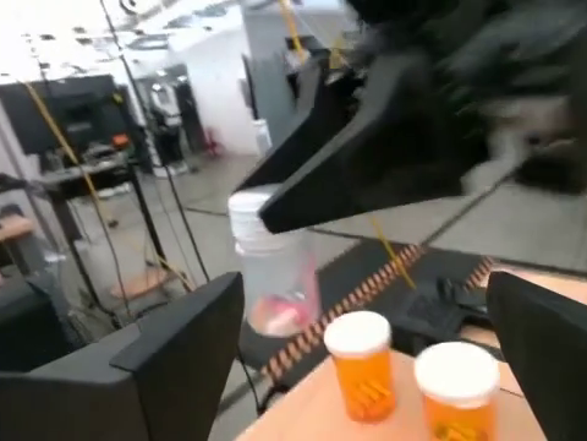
<question>After rotating the photo 90 degrees counterclockwise, is the slim orange bottle at (357, 335) lower or higher than the white cap at (455, 368)?</question>
<answer>Lower.</answer>
<question>Is a rightward move in the image the correct choice for getting from the slim orange bottle at (357, 335) to the white cap at (455, 368)?</question>
<answer>Yes.</answer>
